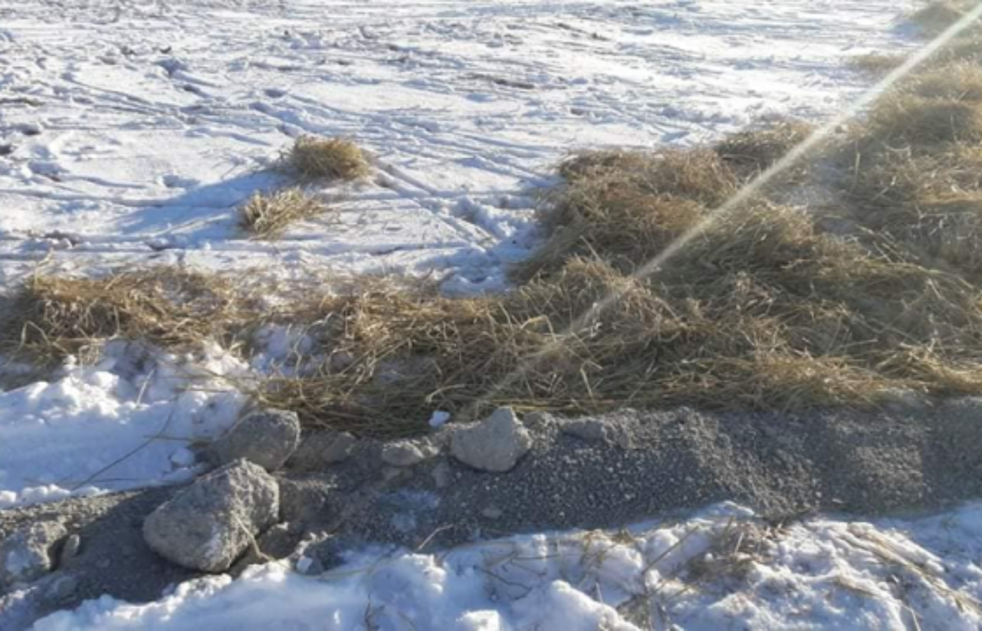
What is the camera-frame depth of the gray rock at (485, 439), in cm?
284.8
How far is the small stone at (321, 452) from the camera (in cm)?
298.8
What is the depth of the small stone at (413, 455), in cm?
286.3
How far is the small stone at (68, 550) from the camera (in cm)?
251.2
